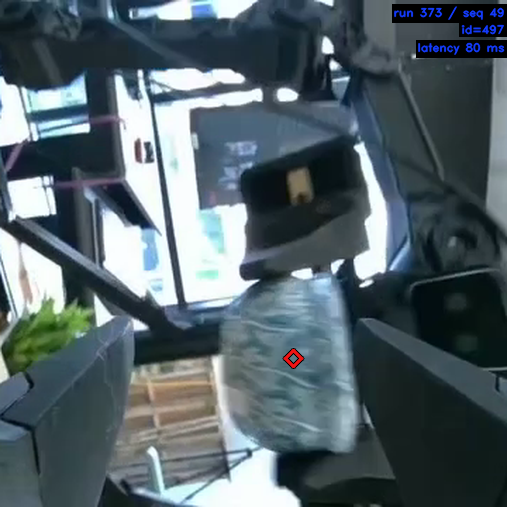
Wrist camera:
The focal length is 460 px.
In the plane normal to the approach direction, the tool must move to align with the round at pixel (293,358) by 0.7 in to the right and 0.9 in down.
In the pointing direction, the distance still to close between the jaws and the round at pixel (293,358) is 1.0 in.
